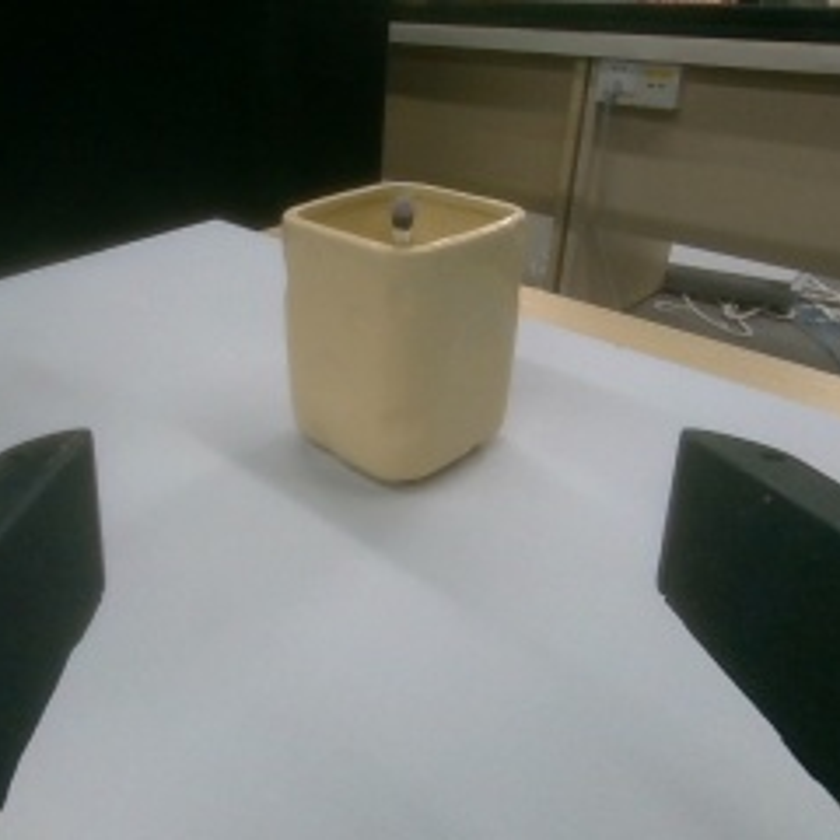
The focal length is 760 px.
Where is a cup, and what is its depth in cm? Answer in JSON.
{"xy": [404, 330], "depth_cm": 29.4}
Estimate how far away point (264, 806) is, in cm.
21.2
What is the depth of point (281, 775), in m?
0.22
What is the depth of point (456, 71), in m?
1.72
